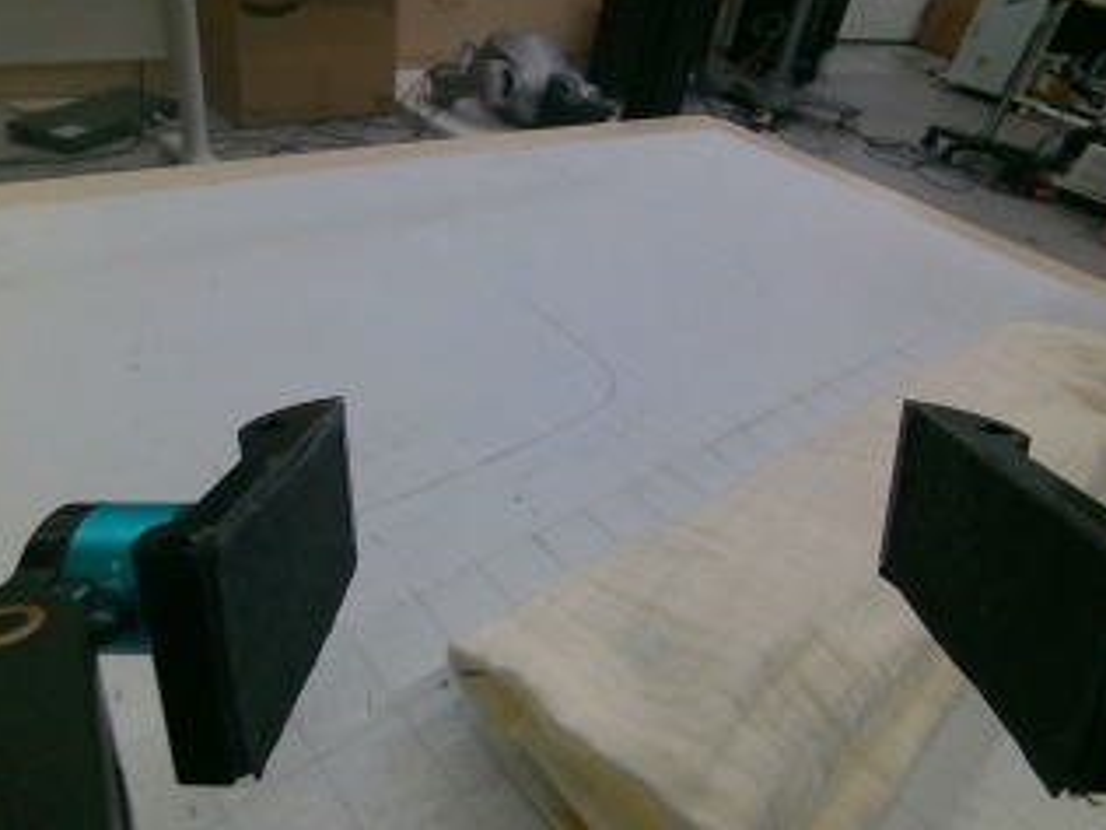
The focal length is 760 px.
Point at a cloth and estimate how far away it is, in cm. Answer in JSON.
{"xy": [719, 684], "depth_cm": 14.5}
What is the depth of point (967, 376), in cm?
28.7
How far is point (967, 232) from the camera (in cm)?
52.4
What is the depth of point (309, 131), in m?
2.249
